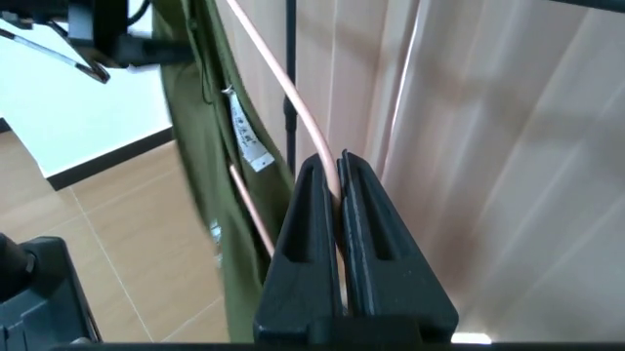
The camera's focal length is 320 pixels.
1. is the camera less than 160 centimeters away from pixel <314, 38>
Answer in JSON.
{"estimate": true}
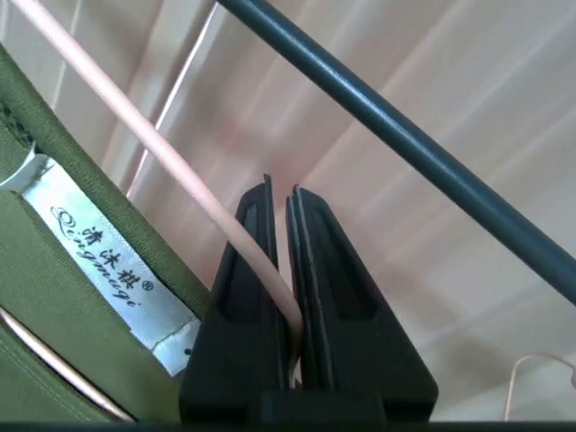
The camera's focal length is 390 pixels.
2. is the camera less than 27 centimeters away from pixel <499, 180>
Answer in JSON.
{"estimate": false}
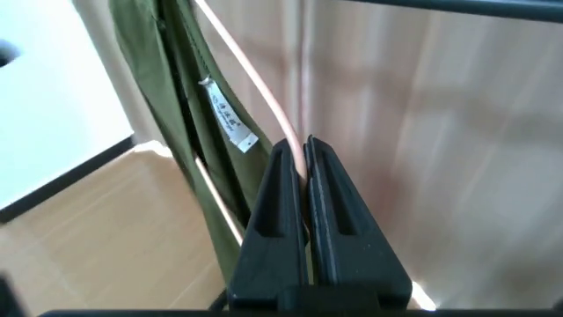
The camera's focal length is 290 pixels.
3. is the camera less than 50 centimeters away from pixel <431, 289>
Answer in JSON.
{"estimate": false}
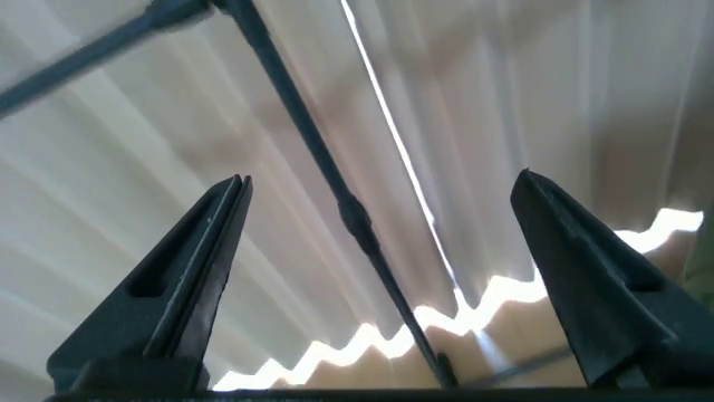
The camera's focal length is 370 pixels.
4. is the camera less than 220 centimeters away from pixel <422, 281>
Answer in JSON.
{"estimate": true}
